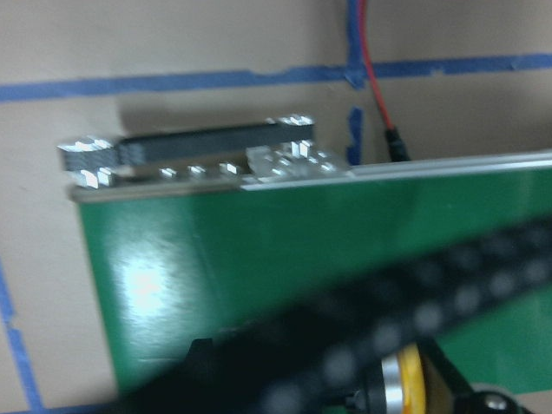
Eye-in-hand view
(1) Depth reading at the point at (238, 108)? I need it in m. Leave out the unit.
Solution: 0.248
(2) Give the 3D distance separating the point at (448, 270) and the point at (411, 18). I need it in m. Leave out the unit.
Solution: 0.170
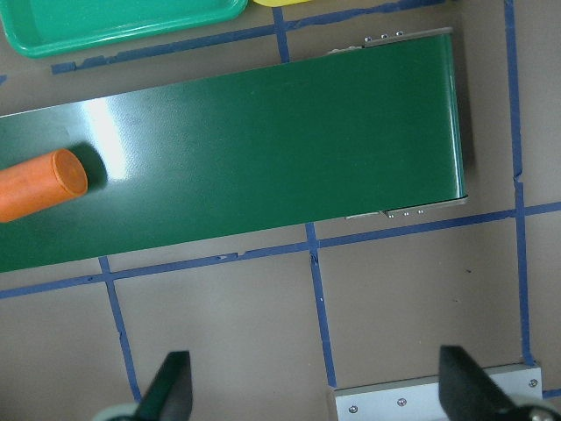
(3) Depth reading at the point at (84, 274)? I need it in m. Leave out the unit.
Solution: 0.482
(4) Give the 3D distance separating the point at (483, 63) and the point at (152, 271). I need it in m. Leave out the unit.
Solution: 0.432
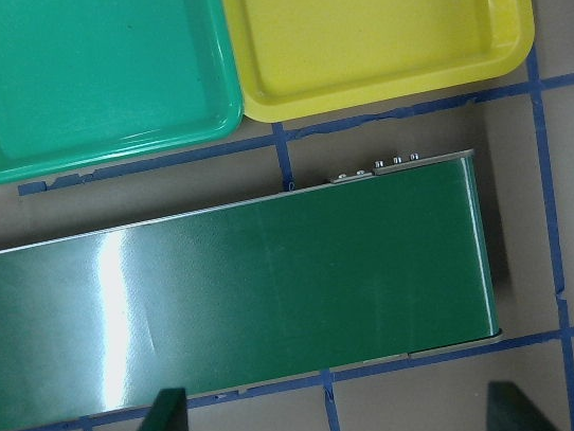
(5) Depth reading at the point at (324, 61)? I need it in m. Leave out the unit.
Solution: 0.443
(6) Give the 3D distance separating the point at (324, 61) and the point at (228, 137). I need it in m. Leave out the unit.
Solution: 0.110
